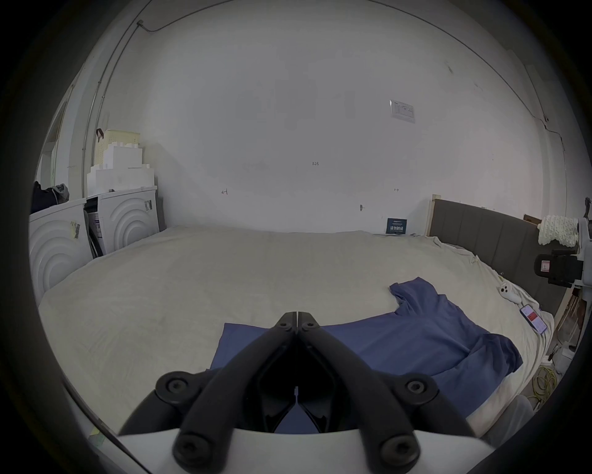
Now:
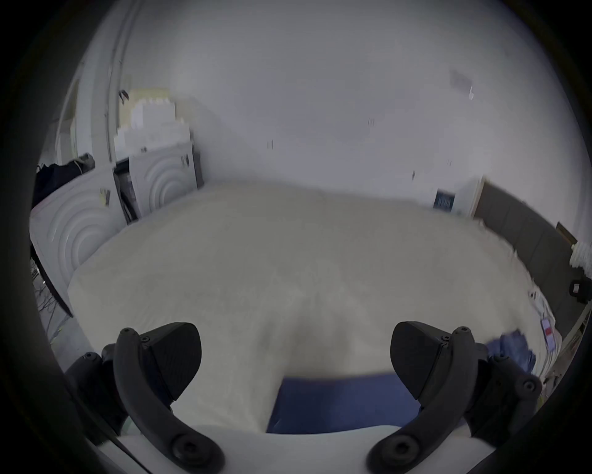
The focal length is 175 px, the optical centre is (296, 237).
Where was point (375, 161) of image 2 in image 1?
[322, 199]
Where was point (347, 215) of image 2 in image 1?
[292, 252]
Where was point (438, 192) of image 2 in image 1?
[389, 220]
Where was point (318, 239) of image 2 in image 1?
[258, 274]
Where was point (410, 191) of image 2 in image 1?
[360, 223]
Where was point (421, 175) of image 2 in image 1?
[369, 206]
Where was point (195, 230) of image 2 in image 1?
[149, 268]
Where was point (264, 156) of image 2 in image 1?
[219, 202]
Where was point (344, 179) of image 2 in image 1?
[295, 220]
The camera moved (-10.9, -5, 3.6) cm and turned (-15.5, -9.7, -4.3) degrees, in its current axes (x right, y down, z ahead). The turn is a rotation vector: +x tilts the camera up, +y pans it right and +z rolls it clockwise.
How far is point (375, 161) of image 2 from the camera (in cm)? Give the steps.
Match in image 1: (322, 199)
Lens distortion: too large to triangulate
Estimated depth ~ 97.4 cm
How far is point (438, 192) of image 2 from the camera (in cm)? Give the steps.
Match in image 1: (389, 220)
Lens distortion: too large to triangulate
Estimated depth ~ 94.0 cm
